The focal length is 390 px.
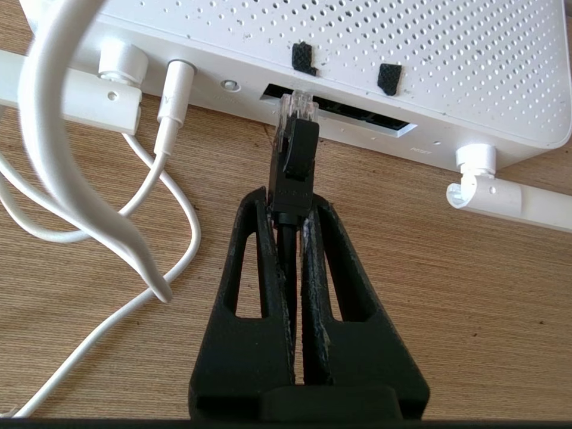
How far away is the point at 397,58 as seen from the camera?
138 mm

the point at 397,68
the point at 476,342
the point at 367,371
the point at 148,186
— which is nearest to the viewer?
the point at 367,371

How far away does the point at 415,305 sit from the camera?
0.163 metres

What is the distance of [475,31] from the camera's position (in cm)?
15.3

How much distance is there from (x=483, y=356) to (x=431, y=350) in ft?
0.086

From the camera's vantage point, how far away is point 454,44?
0.487ft

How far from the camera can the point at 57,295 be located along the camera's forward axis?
117mm

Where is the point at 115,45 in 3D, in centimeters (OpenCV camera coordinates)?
(-5.2, -5.1, 11.3)

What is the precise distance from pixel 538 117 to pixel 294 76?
0.331 feet

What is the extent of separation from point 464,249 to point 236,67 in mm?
126

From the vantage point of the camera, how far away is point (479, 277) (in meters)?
0.178

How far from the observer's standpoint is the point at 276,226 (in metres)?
0.113

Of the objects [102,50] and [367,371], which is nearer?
[367,371]

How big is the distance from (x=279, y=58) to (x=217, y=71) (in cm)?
2.0

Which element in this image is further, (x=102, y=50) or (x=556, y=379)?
(x=556, y=379)

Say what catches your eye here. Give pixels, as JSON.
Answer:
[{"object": "ethernet cable", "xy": [294, 161]}]

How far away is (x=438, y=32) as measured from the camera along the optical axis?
0.146m

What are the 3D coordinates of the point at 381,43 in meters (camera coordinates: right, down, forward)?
(0.032, -0.059, 0.137)
